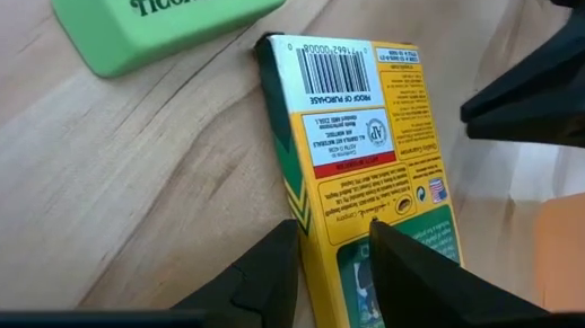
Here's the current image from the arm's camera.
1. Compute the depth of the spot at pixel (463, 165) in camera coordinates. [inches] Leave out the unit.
6.9
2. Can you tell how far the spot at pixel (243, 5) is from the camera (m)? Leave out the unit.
0.099
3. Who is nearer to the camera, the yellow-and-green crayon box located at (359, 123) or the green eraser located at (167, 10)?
green eraser
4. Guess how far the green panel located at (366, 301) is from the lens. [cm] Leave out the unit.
10.9
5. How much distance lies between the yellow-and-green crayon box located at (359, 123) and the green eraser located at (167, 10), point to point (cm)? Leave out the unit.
6.4
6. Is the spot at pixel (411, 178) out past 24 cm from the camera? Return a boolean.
False
